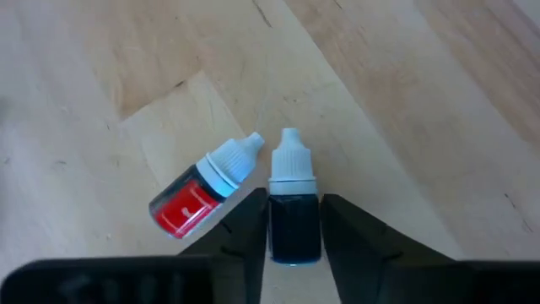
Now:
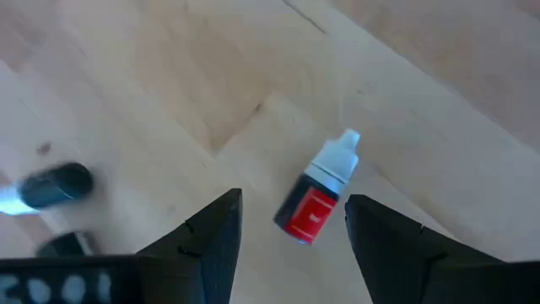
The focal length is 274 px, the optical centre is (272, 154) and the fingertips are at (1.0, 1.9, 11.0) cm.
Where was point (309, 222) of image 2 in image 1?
[181, 215]
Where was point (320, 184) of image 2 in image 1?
[204, 181]
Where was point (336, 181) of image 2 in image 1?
[222, 182]
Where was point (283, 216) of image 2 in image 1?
[157, 203]
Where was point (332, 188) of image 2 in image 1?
[216, 188]
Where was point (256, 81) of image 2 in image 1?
[188, 56]
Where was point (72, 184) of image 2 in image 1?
out of view
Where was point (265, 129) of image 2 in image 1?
[180, 108]
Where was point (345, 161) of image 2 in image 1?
[239, 165]
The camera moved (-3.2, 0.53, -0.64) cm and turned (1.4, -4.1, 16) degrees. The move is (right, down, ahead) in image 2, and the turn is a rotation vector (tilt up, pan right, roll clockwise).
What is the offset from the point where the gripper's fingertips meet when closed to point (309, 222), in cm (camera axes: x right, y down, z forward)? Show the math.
Same point in image 1: (181, 215)
Lens distortion: small
With the camera's turn undone = (181, 215) rotated by (-1.4, 4.1, -16) degrees = (222, 241)
Disparity in x = 222 - 309 = -87 px
Pixels from centre = 222 - 272 = -50 px
Depth = (focal length * move right - pixels from centre * move ahead) / disparity = (274 * (-3.2) - (-50) * (-0.64)) / (-87) = (-876.8 - 32) / (-87) = -908.8 / (-87) = 10.4 cm
Right of the camera = (x - centre x) * depth / focal length = (309 - 272) * 10.4 / 274 = 1.4 cm
Down from the camera = (y - centre y) * depth / focal length = (222 - 154) * 10.4 / 274 = 2.6 cm
From the fingertips = (right, down, depth) - fingertips = (1.4, 2.6, 10.4) - (1.0, 1.9, 11.0) = (0.4, 0.7, -0.6) cm
Between the fingers? yes
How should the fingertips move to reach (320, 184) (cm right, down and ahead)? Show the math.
Same point in image 1: (204, 181)
Lens distortion: small
With the camera's turn undone = (204, 181) rotated by (-1.4, 4.1, -16) degrees = (235, 202)
Disparity in x = 235 - 320 = -85 px
Pixels from centre = 235 - 272 = -37 px
Depth = (focal length * move right - pixels from centre * move ahead) / disparity = (274 * (-3.2) - (-37) * (-0.64)) / (-85) = (-876.8 - 23.68) / (-85) = -900.48 / (-85) = 10.6 cm
Right of the camera = (x - centre x) * depth / focal length = (320 - 272) * 10.6 / 274 = 1.9 cm
Down from the camera = (y - centre y) * depth / focal length = (184 - 154) * 10.6 / 274 = 1.2 cm
From the fingertips = (right, down, depth) - fingertips = (1.9, 1.2, 10.6) - (1.0, 1.9, 11.0) = (0.9, -0.7, -0.4) cm
Between the fingers? yes
